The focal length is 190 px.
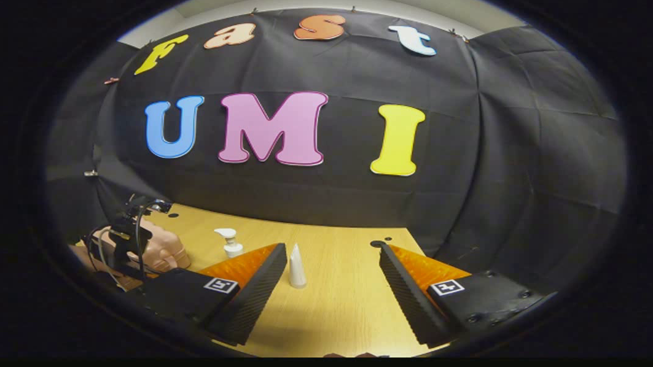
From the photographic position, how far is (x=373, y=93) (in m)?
0.515

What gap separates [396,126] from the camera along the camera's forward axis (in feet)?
1.810

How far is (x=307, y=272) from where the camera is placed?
0.432 metres

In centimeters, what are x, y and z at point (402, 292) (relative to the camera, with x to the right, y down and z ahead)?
(4.5, 7.4, 8.4)

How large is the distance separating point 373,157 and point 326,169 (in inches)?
6.35

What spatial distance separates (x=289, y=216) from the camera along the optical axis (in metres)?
0.683

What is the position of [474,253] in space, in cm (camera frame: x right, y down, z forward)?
(65.3, 35.2, 54.8)

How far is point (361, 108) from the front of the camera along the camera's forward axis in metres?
0.534

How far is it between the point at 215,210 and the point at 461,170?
1.054 m

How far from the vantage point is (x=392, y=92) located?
511mm

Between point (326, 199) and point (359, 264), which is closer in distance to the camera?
point (359, 264)

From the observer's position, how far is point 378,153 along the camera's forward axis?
58.7 centimetres

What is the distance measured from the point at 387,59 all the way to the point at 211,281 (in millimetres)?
723

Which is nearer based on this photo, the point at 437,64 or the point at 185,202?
the point at 437,64

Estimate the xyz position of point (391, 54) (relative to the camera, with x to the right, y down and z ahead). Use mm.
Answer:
(222, -516, 455)

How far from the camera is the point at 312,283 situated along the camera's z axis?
15.49 inches

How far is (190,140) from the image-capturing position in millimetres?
555

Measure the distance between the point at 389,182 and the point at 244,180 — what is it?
519mm

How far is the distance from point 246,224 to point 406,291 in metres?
0.705

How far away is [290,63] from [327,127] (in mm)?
296
